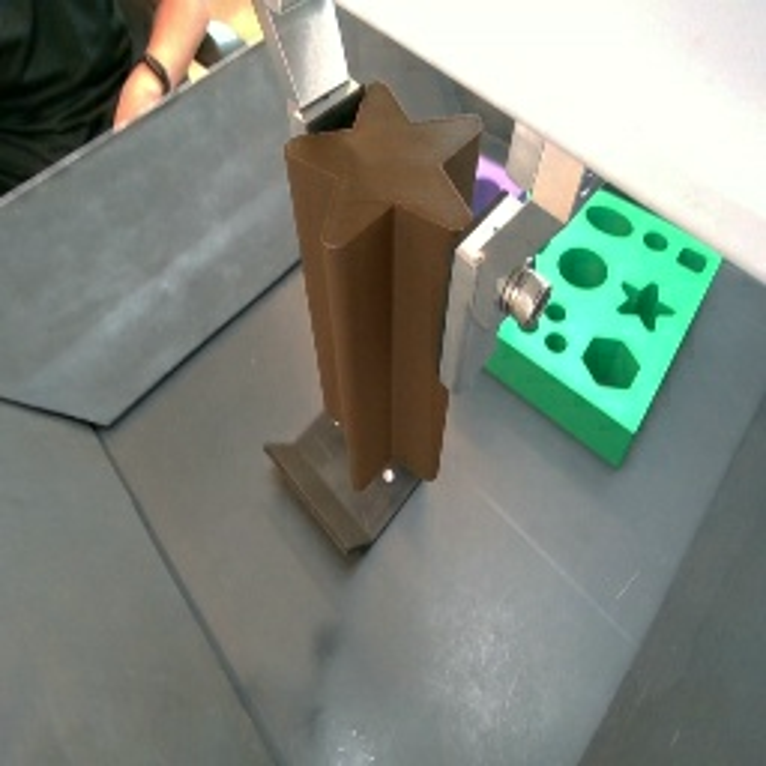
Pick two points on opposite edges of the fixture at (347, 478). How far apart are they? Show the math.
Physical size ≈ 11.8 cm
Edge pixels: (306, 428), (386, 525)
Size in the image = √((386 − 306)² + (525 − 428)²) = 126 px
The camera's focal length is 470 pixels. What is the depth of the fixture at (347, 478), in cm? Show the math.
Depth = focal length × physical size ÷ size in the image = 470 × 11.8 ÷ 126 = 44.0 cm
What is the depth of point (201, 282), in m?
0.578
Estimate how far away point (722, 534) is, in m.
0.393
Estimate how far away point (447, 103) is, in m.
0.752
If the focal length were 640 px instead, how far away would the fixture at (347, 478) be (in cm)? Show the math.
Depth = focal length × physical size ÷ size in the image = 640 × 11.8 ÷ 126 = 59.9 cm
